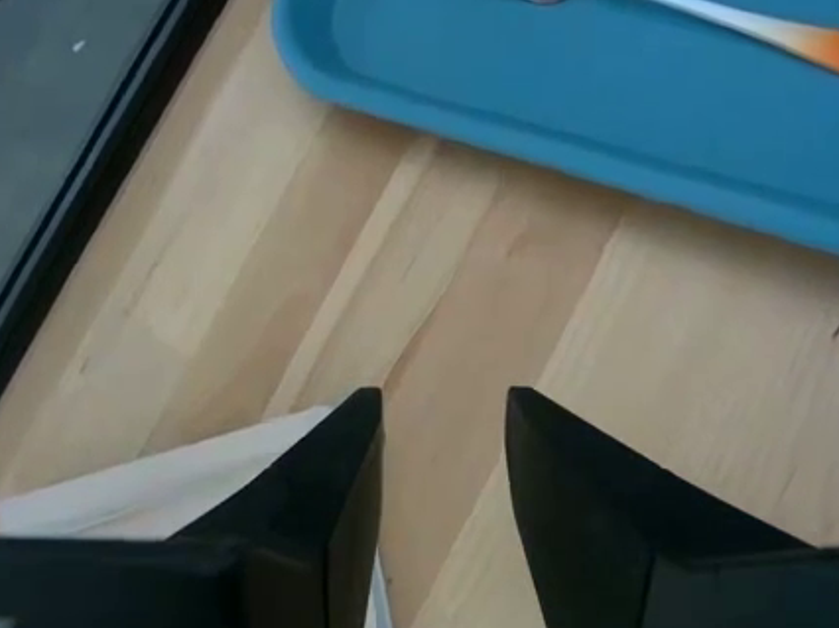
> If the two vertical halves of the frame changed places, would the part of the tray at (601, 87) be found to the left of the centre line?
yes
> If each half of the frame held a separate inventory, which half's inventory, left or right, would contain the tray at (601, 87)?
right
